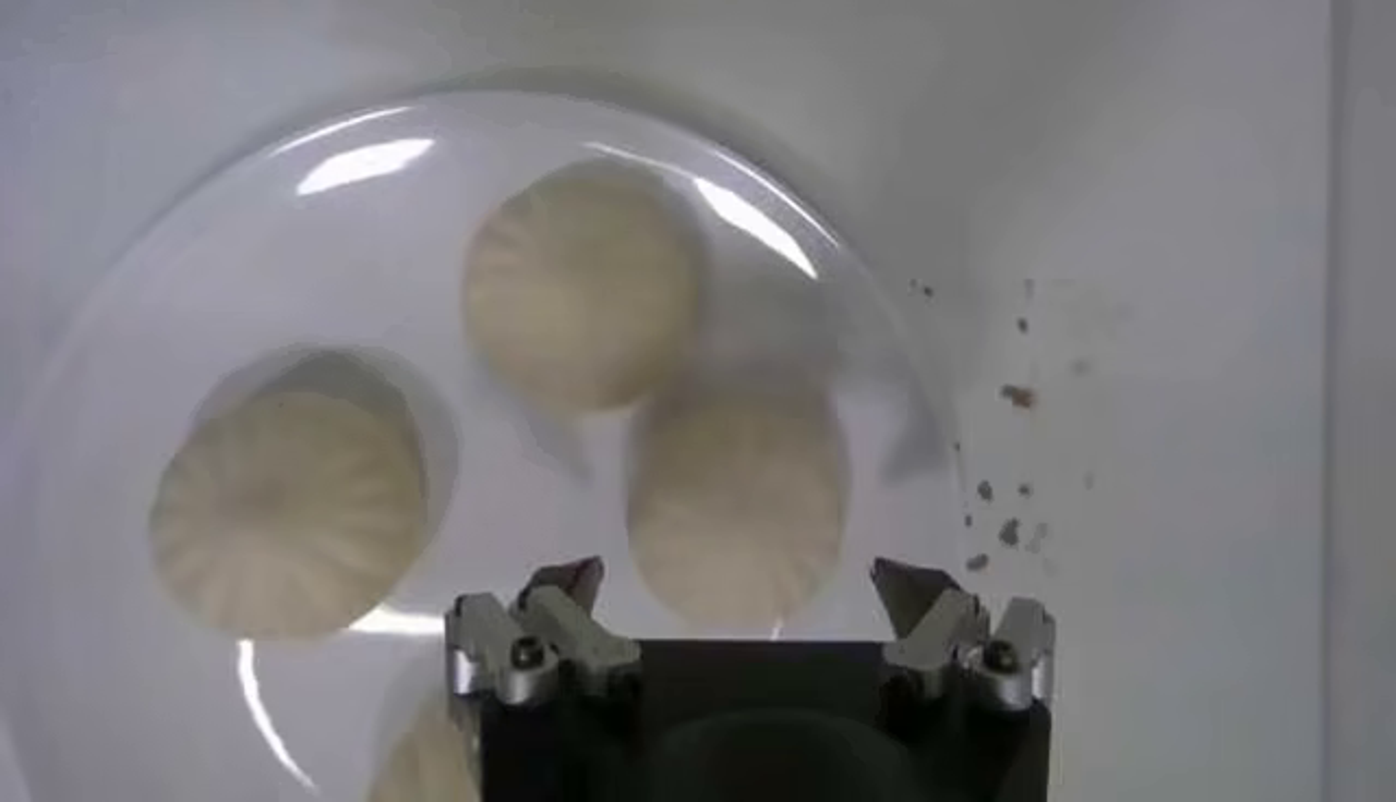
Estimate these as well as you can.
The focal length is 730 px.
### distance camera the steamed baozi at <583, 284>
Measure in centimeters.
23.2

### Could you tell me the width of the steamed baozi at <583, 284> (centimeters)?
8.6

### Give me the range from the camera to the glossy white plate at <131, 308>. Measure in centimeters.
23.2

